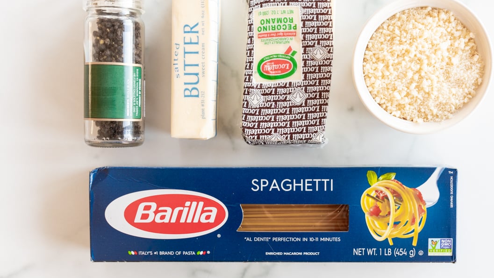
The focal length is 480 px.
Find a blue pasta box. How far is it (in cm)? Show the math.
Location: (275, 213)
Opposite edges: (89, 213), (454, 216)
Span in pixels = √((454 - 89)² + (216 - 213)²) = 365 px
Real span ≈ 26.6 cm
Distance from the camera = focal length · real span / span in pixels = 480 · 26.6 / 365 = 35.0 cm
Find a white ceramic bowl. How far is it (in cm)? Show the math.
Location: (397, 8)
Opposite edges: (382, 120), (459, 3)
Span in pixels = √((459 - 382)² + (120 - 3)²) = 140 px
Real span ≈ 9.9 cm
Distance from the camera = focal length · real span / span in pixels = 480 · 9.9 / 140 = 33.9 cm
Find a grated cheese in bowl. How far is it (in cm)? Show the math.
Location: (423, 65)
Opposite edges: (362, 67), (483, 63)
Span in pixels = √((483 - 362)² + (67 - 63)²) = 121 px
Real span ≈ 8.6 cm
Distance from the camera = focal length · real span / span in pixels = 480 · 8.6 / 121 = 34.1 cm
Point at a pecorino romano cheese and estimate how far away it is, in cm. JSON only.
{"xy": [289, 58], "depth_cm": 35.3}
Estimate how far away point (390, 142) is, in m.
0.386
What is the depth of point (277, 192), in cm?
35.0
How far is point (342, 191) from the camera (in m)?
0.348
